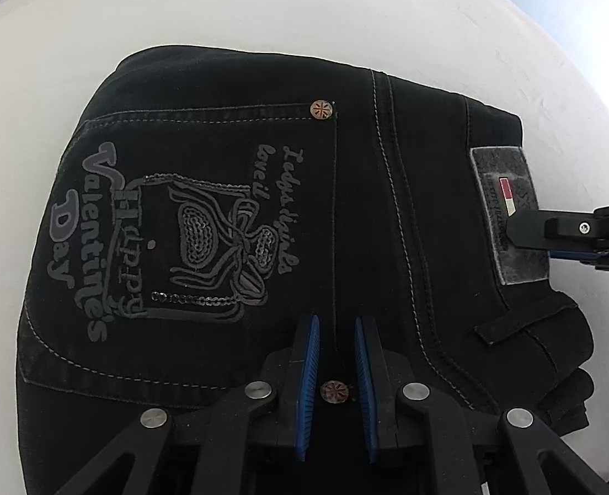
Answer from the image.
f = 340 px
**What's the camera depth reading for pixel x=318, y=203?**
About 13.9cm

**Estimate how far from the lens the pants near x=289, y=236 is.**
About 13.3cm

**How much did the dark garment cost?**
The photo doesn't show what the garment cost, so I can't tell.

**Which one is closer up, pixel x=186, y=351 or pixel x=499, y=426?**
Pixel x=499, y=426

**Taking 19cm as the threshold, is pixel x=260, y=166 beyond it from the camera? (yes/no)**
No

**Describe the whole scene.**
A folded black denim garment lies on a plain white surface, with a large decorated pocket facing up. The pocket has stitched lettering and a design, with round metal rivets at its corners. Dark gripper jaws with blue inner pads reach in from the bottom, and another dark gripper-like part touches the patch on the right.

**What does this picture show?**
It shows folded black jeans with a decorated pocket on a white surface, with robot grippers reaching toward them.

